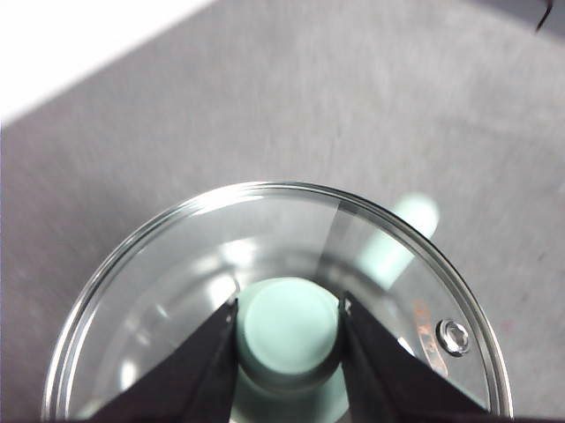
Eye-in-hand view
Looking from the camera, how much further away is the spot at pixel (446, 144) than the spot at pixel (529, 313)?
11 centimetres.
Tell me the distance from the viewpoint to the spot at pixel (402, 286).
17 centimetres.
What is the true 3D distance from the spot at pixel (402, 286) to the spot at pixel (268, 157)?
30 centimetres.
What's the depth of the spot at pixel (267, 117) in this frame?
47 centimetres.
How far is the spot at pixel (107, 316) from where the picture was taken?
15 centimetres.
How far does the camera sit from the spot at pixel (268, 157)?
44 centimetres.
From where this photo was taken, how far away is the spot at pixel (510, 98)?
53 centimetres.
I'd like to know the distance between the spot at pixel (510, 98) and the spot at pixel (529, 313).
30 centimetres.
